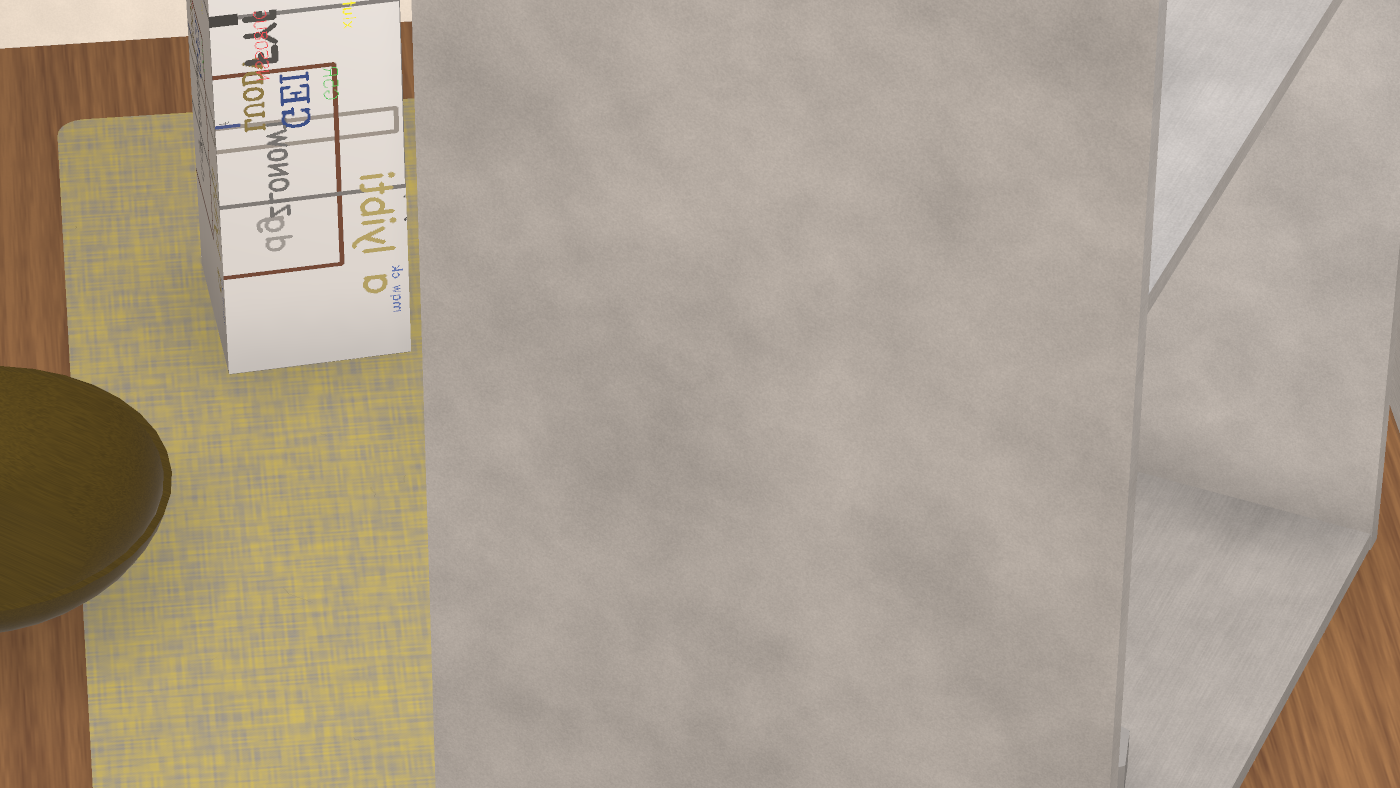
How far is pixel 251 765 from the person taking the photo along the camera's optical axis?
6.777 feet

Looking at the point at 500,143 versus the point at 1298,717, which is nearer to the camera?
the point at 500,143

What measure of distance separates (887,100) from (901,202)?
3.6 centimetres

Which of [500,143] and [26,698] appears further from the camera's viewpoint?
[26,698]

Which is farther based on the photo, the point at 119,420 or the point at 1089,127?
the point at 119,420

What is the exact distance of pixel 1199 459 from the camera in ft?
7.12

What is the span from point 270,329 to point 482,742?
301 mm

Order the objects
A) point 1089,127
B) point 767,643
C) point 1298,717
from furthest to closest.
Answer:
1. point 1298,717
2. point 767,643
3. point 1089,127

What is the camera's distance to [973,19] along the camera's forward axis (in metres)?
1.72

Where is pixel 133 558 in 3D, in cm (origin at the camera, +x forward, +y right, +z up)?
(210.6, -20.2, -5.9)

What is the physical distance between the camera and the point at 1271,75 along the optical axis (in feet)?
6.10

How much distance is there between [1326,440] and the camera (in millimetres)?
2141

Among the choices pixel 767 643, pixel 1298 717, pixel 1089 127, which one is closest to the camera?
pixel 1089 127

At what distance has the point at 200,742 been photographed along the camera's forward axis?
2075 millimetres

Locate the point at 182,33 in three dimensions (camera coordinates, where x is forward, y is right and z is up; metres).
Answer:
(2.581, -0.226, 0.158)

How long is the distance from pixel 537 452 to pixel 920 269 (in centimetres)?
17.1

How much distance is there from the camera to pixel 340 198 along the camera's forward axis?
2.20 m

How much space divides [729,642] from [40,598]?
0.30 m

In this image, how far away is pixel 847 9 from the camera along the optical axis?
1.74 meters

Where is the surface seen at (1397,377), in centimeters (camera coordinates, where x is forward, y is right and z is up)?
(326.7, 38.6, 0.9)

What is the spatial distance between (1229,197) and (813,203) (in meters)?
0.34

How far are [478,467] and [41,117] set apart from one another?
0.53m

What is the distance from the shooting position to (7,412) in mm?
2188
